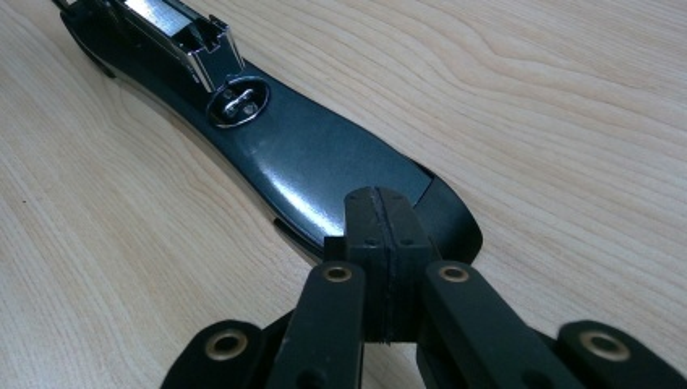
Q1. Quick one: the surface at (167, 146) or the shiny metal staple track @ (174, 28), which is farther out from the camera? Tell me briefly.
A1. The surface at (167, 146), I'd say.

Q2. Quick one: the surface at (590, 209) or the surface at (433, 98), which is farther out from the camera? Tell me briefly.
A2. The surface at (433, 98), I'd say.

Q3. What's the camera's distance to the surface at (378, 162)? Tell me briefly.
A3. About 128 mm from the camera.

